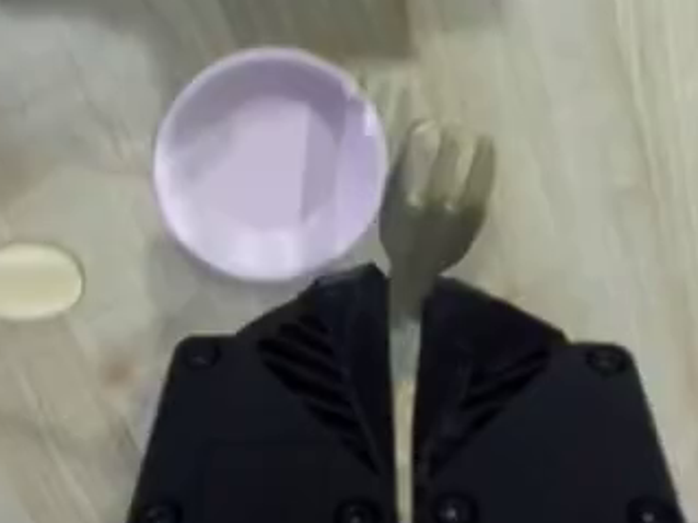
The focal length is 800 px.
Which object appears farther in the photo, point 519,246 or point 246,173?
point 519,246

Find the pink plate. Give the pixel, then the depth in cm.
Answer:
(270, 158), 27.8 cm

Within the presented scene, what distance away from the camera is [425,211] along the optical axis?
20.7 centimetres

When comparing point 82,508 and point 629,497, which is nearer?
point 629,497

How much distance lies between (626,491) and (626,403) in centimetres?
2.1

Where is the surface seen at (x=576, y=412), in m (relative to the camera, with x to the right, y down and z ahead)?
(0.037, 0.025, 0.129)

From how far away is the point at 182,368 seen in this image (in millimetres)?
144

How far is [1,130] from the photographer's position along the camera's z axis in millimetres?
260

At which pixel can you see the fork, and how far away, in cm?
[429,217], 20.8 cm

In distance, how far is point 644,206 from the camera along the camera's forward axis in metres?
0.326

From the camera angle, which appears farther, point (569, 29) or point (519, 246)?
point (519, 246)

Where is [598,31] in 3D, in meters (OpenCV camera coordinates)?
(0.095, -0.087, 0.297)

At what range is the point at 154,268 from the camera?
0.286 m

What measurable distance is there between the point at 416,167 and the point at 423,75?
3.55 inches

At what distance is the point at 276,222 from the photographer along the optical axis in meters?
0.285

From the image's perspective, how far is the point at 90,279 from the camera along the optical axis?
28.3 cm

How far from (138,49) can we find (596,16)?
0.166 metres

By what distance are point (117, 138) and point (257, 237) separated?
5.7cm

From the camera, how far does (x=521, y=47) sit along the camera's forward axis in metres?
0.292
